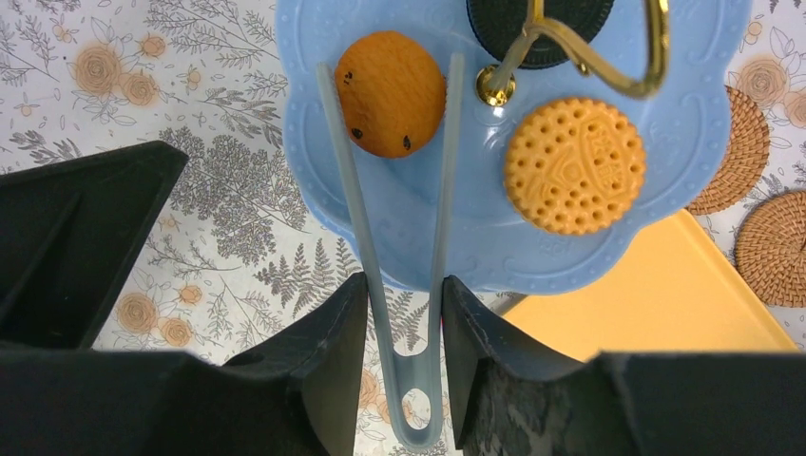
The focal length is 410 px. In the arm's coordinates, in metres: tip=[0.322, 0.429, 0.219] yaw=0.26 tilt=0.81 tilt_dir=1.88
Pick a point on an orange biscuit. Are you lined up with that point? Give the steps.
Orange biscuit: pixel (575, 166)
Going straight down, the gripper lands at: (405, 281)
Offset right in the picture ≈ 0.058 m
Offset up in the picture ≈ 0.040 m
Picture right, in the arm's axes = (cos(yaw), sin(yaw)) = (cos(0.26), sin(0.26)) = (0.966, 0.257)
Picture up, in the arm's axes = (-sin(yaw), cos(yaw)) = (-0.257, 0.966)
Move = offset right * picture right + offset up * picture up = 0.058 * (0.966, 0.257) + 0.040 * (-0.257, 0.966) = (0.046, 0.054) m
New position = tip + move = (0.322, 0.429) + (0.046, 0.054) = (0.368, 0.483) m
Length of the move = sqrt(0.046^2 + 0.054^2) = 0.071 m
Lined up (within 0.02 m)? 0.071 >= 0.02, so no
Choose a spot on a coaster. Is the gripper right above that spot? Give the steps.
Coaster: pixel (771, 254)
Going straight down, the gripper lands at: (405, 281)
Offset right in the picture ≈ 0.291 m
Offset up in the picture ≈ -0.014 m, after correcting for the viewing angle (in raw pixels, the point is above the landing spot)
Picture right, in the arm's axes = (cos(yaw), sin(yaw)) = (cos(0.26), sin(0.26)) = (0.966, 0.257)
Picture up, in the arm's axes = (-sin(yaw), cos(yaw)) = (-0.257, 0.966)
Move = offset right * picture right + offset up * picture up = 0.291 * (0.966, 0.257) + (-0.014) * (-0.257, 0.966) = (0.285, 0.061) m
New position = tip + move = (0.322, 0.429) + (0.285, 0.061) = (0.607, 0.490) m
Length of the move = sqrt(0.285^2 + 0.061^2) = 0.291 m
Lined up (within 0.02 m)? 0.291 >= 0.02, so no
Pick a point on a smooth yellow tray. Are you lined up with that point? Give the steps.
Smooth yellow tray: pixel (673, 301)
Going straight down, the gripper lands at: (405, 281)
Offset right in the picture ≈ 0.215 m
Offset up in the picture ≈ -0.056 m
Picture right, in the arm's axes = (cos(yaw), sin(yaw)) = (cos(0.26), sin(0.26)) = (0.966, 0.257)
Picture up, in the arm's axes = (-sin(yaw), cos(yaw)) = (-0.257, 0.966)
Move = offset right * picture right + offset up * picture up = 0.215 * (0.966, 0.257) + (-0.056) * (-0.257, 0.966) = (0.222, 0.001) m
New position = tip + move = (0.322, 0.429) + (0.222, 0.001) = (0.544, 0.430) m
Length of the move = sqrt(0.222^2 + 0.001^2) = 0.222 m
Lined up (within 0.02 m)? 0.222 >= 0.02, so no
